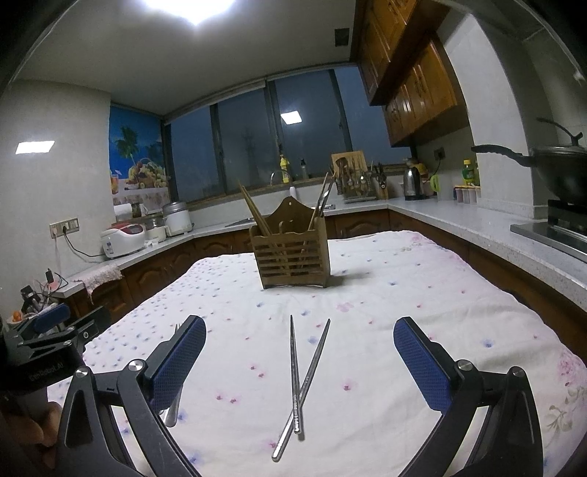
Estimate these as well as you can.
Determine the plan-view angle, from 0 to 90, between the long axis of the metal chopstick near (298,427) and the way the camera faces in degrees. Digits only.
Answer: 0
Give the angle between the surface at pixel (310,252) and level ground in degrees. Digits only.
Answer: 88
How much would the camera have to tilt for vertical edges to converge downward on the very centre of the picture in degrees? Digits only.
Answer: 79
